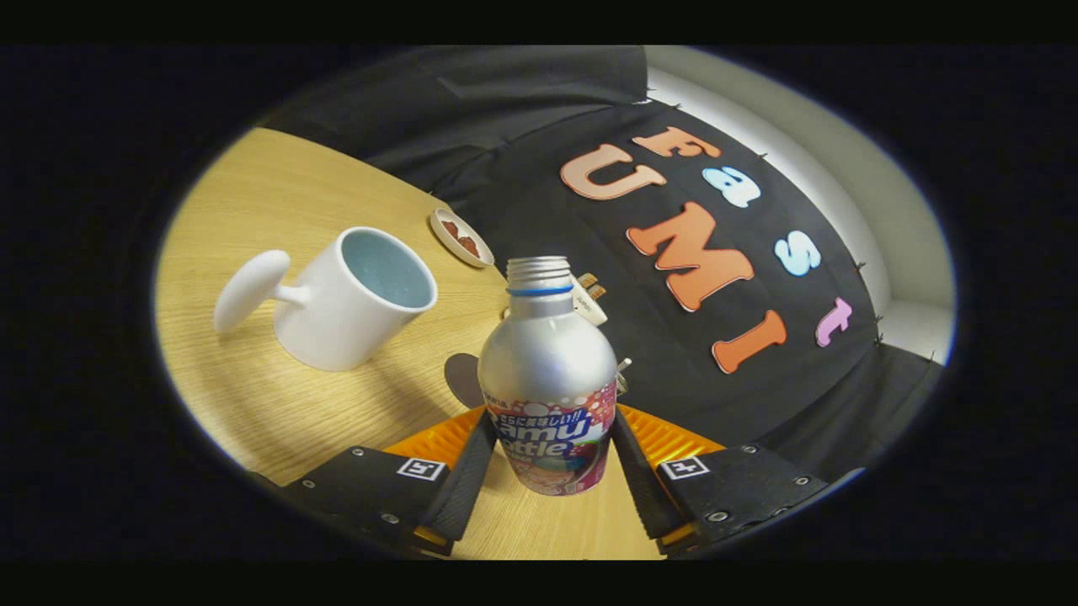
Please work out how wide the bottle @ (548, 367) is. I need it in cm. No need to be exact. 6
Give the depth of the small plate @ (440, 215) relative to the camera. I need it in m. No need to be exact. 0.52
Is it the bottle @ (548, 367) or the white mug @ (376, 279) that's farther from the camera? white mug
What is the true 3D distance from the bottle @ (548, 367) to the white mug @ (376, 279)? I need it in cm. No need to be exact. 17
